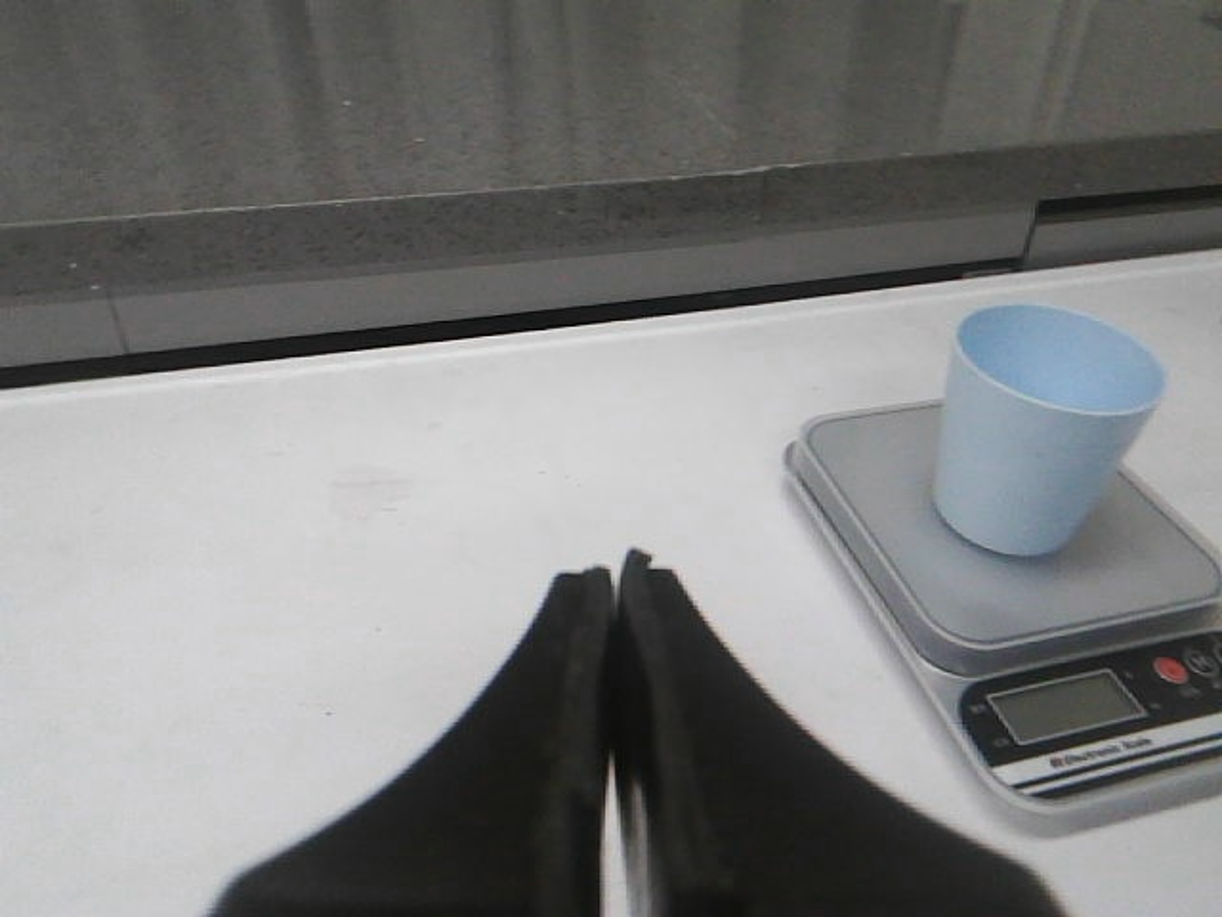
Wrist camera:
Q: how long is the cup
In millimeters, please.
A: 102
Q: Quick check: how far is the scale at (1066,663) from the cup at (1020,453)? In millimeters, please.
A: 87
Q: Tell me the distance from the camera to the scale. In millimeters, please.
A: 366
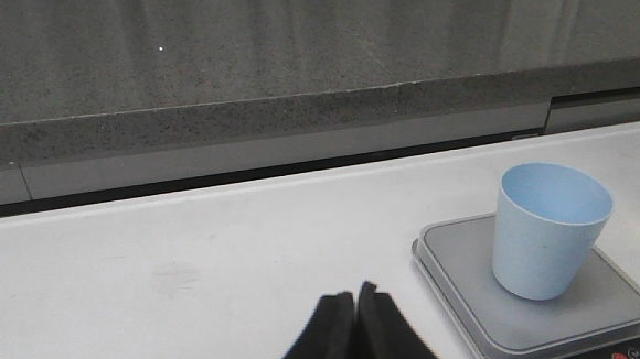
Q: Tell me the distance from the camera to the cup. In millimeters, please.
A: 418
